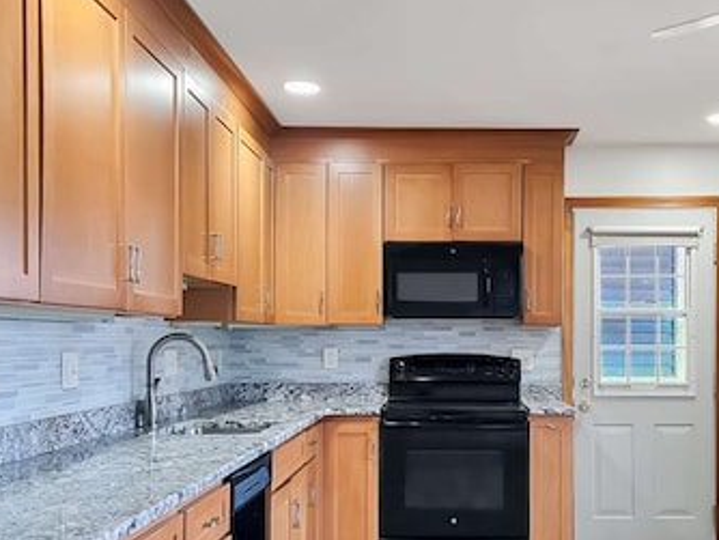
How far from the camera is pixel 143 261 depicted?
2261mm

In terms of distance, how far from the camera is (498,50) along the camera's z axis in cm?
288

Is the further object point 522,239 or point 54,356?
point 522,239

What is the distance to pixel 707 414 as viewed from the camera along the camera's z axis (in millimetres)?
4061

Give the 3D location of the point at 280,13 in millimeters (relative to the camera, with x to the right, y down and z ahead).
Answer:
(-247, -843, 2685)

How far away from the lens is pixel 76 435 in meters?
2.52

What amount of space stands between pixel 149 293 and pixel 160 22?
848 mm

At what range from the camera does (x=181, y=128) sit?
8.79 feet

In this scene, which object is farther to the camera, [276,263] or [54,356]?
[276,263]

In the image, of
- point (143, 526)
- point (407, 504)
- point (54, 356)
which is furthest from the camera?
point (407, 504)

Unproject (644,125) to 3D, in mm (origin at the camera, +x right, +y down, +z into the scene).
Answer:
(1456, -734, 3814)

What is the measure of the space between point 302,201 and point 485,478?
1.74m

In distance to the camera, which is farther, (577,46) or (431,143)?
(431,143)

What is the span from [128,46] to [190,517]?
1272mm

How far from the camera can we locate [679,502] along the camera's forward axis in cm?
404

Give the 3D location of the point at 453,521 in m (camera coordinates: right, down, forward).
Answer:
(0.46, 1.24, 3.65)

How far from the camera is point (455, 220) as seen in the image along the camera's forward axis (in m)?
4.03

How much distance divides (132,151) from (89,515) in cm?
108

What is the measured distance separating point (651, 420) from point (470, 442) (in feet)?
3.93

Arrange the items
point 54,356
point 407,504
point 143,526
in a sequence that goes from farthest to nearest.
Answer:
point 407,504 → point 54,356 → point 143,526

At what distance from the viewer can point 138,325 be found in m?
3.09

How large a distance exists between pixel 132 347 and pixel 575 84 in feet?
6.86

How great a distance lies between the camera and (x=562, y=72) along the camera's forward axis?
3080 mm
